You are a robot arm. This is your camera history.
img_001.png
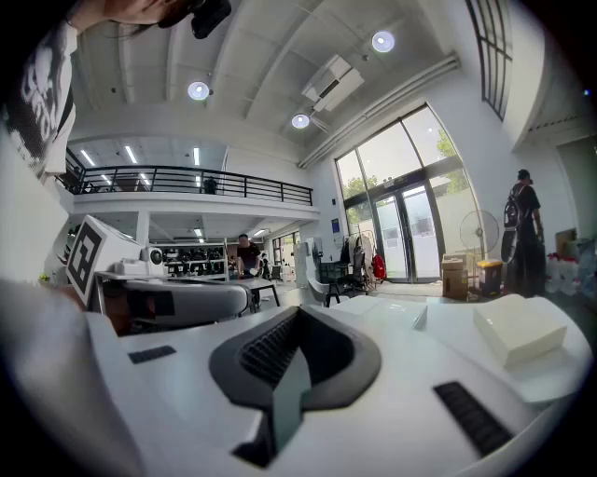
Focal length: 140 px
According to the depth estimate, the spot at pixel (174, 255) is 8.8ft from the camera.
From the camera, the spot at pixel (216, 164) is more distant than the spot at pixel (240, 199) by 4.1ft.
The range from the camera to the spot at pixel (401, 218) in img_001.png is 10.2ft.
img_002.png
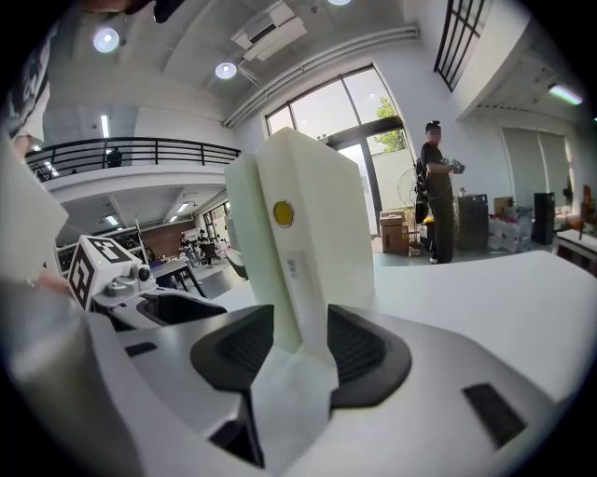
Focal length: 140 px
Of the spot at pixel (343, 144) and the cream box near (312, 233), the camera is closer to the cream box near (312, 233).
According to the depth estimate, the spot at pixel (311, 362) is 0.6ft from the camera.
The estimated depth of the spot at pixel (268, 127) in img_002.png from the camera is 12.5ft.
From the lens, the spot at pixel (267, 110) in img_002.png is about 11.4ft away.
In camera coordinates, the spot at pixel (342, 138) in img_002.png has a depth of 9.4ft.
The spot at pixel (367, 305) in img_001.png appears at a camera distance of 2.6ft.
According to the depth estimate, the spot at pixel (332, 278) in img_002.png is 0.5ft from the camera.
